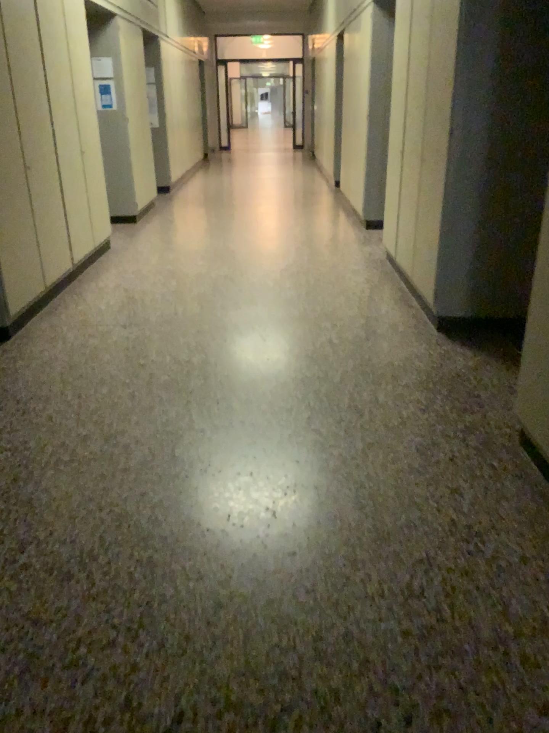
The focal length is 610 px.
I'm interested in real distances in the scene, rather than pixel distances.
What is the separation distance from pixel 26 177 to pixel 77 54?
1700mm

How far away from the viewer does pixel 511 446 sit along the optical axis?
2568 mm

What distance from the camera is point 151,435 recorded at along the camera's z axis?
2705mm

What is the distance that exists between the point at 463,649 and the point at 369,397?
1.49m

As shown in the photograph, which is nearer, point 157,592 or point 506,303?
point 157,592

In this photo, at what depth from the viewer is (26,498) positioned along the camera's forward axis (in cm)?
230

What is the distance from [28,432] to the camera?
2.74 meters

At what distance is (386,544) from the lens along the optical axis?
6.64ft

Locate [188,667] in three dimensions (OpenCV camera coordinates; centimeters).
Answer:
(-22, 80, 159)

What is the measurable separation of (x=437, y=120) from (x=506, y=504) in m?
2.33

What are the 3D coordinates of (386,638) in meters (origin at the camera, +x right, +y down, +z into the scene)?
(0.31, 0.76, 1.67)

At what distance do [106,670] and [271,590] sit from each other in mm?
511

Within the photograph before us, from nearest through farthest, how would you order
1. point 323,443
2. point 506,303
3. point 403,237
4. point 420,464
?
point 420,464
point 323,443
point 506,303
point 403,237

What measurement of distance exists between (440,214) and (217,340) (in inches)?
59.1

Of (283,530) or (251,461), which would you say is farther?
(251,461)

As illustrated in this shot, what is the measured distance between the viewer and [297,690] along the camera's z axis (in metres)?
1.53

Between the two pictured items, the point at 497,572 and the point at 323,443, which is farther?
the point at 323,443

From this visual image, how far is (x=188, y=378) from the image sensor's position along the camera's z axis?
3.23 metres

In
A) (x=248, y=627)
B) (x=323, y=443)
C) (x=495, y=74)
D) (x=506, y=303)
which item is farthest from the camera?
(x=506, y=303)

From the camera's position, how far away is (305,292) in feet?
15.1

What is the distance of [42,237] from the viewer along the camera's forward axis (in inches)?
166

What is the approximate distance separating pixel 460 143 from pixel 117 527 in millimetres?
2667

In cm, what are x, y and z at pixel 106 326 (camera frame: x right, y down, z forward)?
(-109, -21, 398)
